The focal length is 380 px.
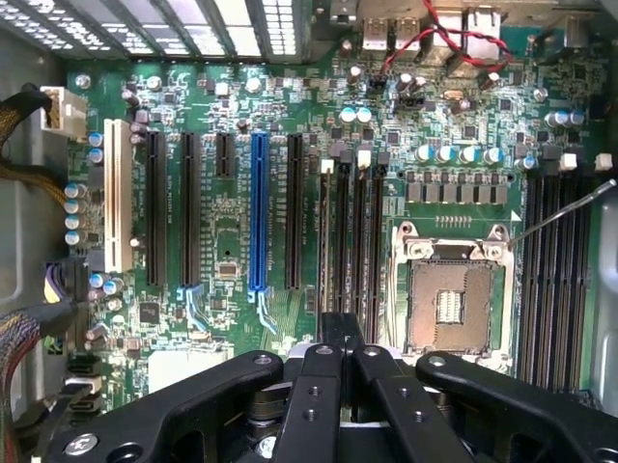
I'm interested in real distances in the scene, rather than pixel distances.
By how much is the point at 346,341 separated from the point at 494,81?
17.6cm

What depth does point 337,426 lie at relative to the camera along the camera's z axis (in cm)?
7.6

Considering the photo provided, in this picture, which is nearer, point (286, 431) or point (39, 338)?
point (286, 431)

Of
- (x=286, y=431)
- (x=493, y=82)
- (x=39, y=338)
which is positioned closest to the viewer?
(x=286, y=431)

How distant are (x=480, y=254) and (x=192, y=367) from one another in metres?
0.187

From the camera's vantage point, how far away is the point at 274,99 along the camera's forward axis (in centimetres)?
22.4

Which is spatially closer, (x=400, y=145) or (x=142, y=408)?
(x=142, y=408)

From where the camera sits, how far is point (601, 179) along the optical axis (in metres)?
0.227

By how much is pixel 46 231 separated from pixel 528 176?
28.4 centimetres

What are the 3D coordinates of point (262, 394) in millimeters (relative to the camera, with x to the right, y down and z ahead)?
(-13, 43, 103)

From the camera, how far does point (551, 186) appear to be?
223 mm

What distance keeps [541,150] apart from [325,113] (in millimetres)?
131

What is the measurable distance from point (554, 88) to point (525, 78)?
19mm

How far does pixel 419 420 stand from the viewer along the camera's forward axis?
0.262 feet

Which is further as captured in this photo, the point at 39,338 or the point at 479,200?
the point at 479,200

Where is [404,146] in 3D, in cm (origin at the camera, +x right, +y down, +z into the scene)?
(5.7, -5.3, 22.6)

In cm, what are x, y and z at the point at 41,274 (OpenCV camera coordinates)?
(-15.2, 2.2, 21.3)

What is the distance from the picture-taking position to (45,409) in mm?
231

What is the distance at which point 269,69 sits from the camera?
22.3 centimetres

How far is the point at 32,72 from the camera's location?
0.676ft

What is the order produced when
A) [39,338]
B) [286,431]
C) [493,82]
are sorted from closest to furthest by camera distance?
[286,431] → [39,338] → [493,82]

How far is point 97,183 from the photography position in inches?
8.70

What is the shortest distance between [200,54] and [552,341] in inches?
10.69
